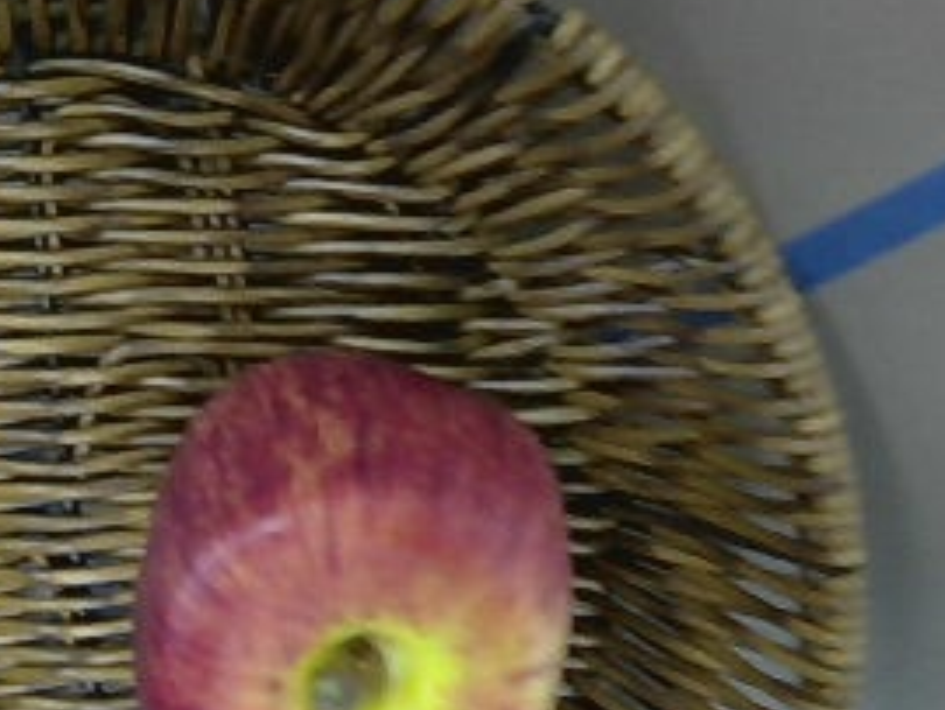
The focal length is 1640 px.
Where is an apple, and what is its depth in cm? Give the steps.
Position in the image: (351, 613)
Endpoints: (141, 568), (562, 657)
Size in pixels = √((562 - 141)² + (657 - 568)²) = 430 px
True size ≈ 6.4 cm
Depth = focal length × true size / size in pixels = 1640 × 6.4 / 430 = 24.4 cm
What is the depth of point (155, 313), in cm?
28.9
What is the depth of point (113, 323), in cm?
28.8
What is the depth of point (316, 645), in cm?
23.6
